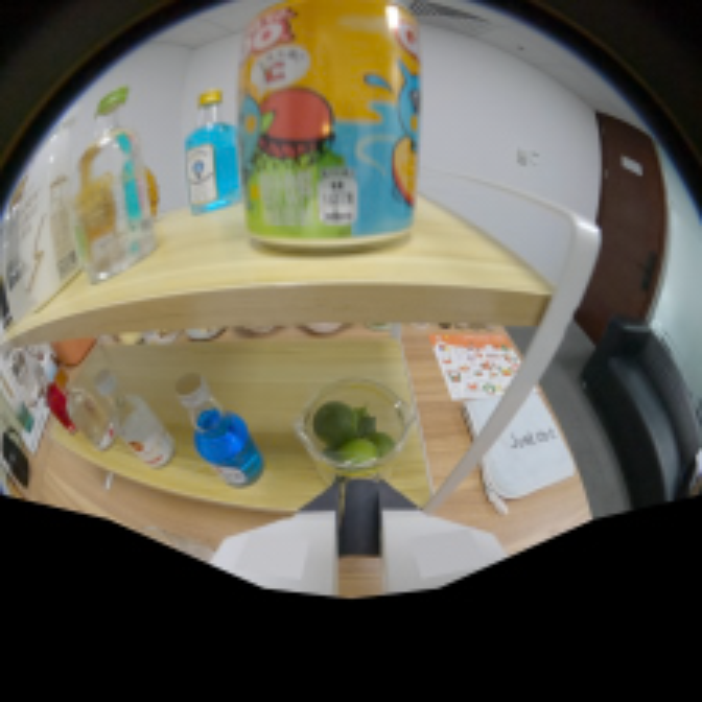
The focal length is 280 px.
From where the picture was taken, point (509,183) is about 147.0 cm away.
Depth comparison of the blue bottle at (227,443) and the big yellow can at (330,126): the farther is the blue bottle.
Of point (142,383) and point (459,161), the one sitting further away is point (459,161).
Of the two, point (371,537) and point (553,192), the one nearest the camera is point (371,537).
